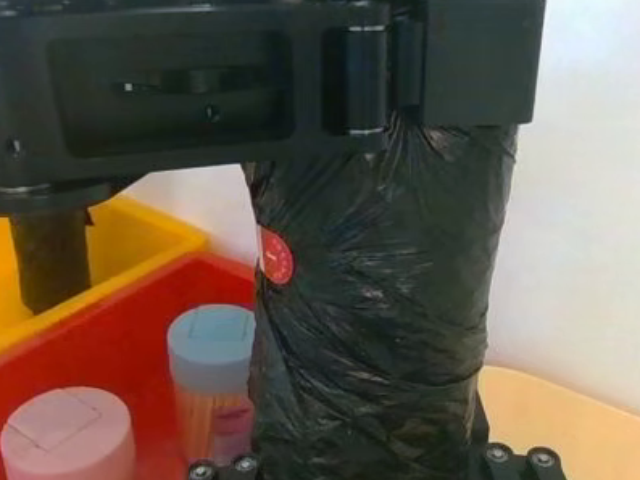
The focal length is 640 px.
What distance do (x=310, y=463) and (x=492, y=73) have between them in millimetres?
83

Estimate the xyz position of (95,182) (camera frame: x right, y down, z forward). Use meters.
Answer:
(-0.027, -0.007, 0.078)

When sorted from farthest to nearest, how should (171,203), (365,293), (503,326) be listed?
(171,203) → (503,326) → (365,293)

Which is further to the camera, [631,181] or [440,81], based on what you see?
[631,181]

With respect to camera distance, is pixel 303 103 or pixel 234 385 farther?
pixel 234 385

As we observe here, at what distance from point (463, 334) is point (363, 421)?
2.6 cm

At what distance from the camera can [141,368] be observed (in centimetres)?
38.6

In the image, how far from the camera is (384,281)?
107mm

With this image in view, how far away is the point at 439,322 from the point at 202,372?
20.6 cm

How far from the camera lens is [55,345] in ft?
1.075

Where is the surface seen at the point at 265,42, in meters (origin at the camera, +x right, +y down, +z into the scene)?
(-0.007, -0.026, 0.085)

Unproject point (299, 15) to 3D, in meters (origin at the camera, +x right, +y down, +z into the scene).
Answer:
(-0.003, -0.029, 0.083)

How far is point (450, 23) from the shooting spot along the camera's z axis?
0.288ft

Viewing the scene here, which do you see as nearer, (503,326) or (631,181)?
(631,181)

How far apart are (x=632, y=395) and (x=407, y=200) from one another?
25.6 centimetres

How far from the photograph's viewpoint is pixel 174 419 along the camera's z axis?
36.6cm

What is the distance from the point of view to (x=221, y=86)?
0.088m

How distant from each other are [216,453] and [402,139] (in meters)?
0.269

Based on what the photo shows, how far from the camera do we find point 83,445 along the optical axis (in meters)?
0.246

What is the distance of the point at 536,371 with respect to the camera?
324 mm

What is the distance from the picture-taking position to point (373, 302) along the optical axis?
4.27 inches

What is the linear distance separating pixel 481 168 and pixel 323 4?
0.117 feet

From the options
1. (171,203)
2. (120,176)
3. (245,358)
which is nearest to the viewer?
(120,176)
